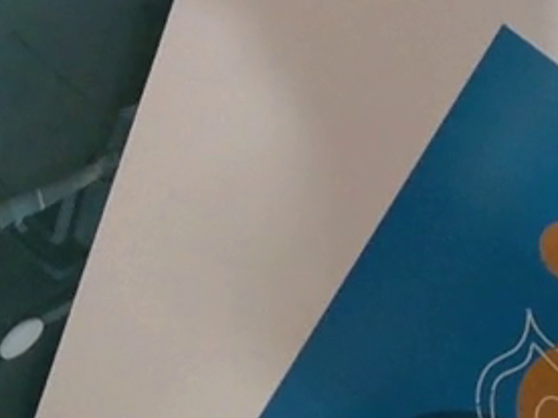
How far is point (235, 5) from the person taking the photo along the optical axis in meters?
0.481

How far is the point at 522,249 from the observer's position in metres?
0.420

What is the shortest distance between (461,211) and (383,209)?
0.051 metres

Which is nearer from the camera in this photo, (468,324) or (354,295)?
(468,324)

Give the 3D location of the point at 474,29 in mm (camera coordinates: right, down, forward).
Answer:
(99, -91, 396)

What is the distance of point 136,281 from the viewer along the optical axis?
62.6cm

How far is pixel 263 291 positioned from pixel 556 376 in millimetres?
207

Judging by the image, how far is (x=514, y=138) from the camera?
0.403m

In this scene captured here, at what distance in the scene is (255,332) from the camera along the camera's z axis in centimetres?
56.8

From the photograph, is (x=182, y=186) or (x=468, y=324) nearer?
(x=468, y=324)

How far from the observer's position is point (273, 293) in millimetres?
545

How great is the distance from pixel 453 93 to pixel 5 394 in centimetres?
417.7

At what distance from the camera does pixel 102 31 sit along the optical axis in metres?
3.552

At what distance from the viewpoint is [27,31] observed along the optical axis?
3.269m

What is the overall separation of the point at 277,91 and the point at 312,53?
0.036 metres

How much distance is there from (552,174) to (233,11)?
212 millimetres

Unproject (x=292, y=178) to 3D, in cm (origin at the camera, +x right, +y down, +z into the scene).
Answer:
(1.0, -1.9, 50.0)

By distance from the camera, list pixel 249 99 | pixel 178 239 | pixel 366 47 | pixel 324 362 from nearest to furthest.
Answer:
pixel 366 47 → pixel 249 99 → pixel 324 362 → pixel 178 239

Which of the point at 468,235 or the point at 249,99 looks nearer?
the point at 468,235

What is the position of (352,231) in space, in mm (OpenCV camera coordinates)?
(46, 14, 486)

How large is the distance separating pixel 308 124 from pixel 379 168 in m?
0.052

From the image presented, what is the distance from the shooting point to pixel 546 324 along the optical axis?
42.7cm

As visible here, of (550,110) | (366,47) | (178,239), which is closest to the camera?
(550,110)
